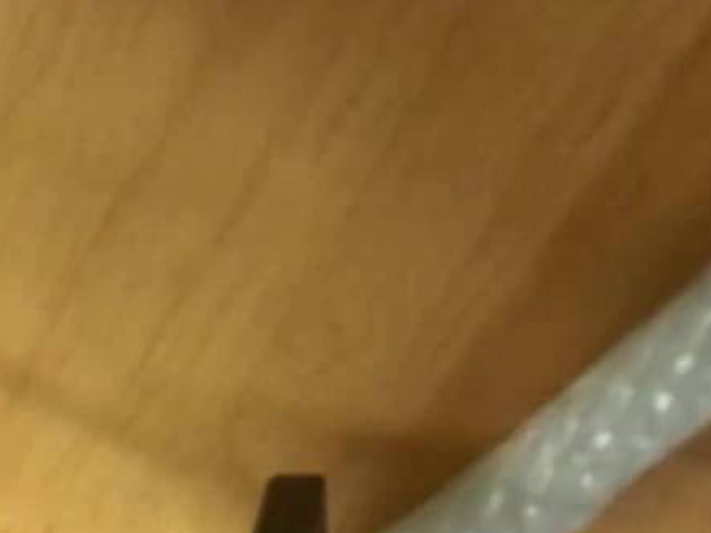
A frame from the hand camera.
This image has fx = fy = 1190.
The point at <222, 290> has a depth from the camera of 16.2 centimetres.
The scene depth at the point at <402, 300> is 16.0 centimetres.
In this image, the depth of the point at <212, 146> is roughly 15.6 centimetres.
The camera is separated from the point at <507, 149> by 15.2 centimetres.
The point at <80, 329> sits 16.6 centimetres from the camera.
Relative to the camera, the point at <407, 383> sits at a depth of 16.4 centimetres.
